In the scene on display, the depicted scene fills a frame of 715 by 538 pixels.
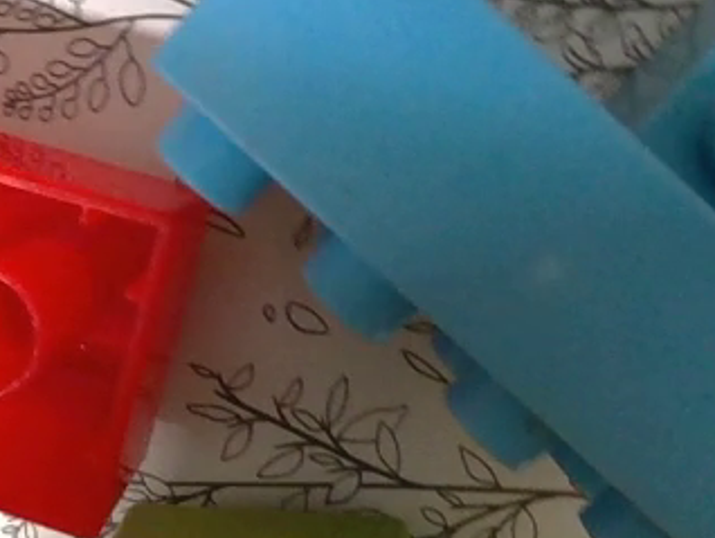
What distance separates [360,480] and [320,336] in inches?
0.70

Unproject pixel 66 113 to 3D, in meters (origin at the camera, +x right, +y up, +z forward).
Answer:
(-0.032, 0.017, 0.094)

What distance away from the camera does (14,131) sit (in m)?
0.10

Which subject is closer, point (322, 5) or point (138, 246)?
point (322, 5)

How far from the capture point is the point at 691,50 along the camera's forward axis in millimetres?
79

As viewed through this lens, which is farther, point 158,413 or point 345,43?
point 158,413

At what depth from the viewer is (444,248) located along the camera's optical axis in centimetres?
6.5

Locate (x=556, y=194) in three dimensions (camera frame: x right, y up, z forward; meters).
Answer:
(0.014, 0.005, 0.064)

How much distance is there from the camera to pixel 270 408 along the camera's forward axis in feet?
0.33

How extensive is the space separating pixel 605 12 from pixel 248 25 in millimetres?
45

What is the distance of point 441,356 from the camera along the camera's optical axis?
0.09 meters

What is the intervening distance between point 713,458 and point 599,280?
0.02 metres

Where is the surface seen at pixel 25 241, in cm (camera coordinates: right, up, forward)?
(-3.3, 0.3, 8.3)

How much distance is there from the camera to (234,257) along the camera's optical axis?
0.318 ft

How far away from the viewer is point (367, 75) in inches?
2.46

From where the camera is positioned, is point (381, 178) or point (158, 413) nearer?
point (381, 178)

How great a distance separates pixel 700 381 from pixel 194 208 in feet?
0.15

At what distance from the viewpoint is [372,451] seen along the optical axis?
0.332 feet

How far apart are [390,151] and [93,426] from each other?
4.0 cm

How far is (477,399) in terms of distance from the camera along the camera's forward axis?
7.0 cm
